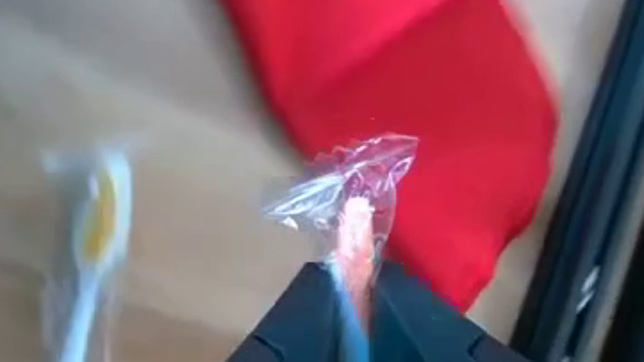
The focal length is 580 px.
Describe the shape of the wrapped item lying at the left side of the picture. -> It is long and thin, with a wider, rounded oval head at the top.
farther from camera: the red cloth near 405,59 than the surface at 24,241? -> Yes
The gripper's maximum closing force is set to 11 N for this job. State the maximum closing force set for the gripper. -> 11 N
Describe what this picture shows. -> A dark gripper holds a toothbrush-like item in clear plastic wrapping, with a similar wrapped item to the left and a red object behind, on a beige surface.
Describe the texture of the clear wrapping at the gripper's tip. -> Shiny and crinkled
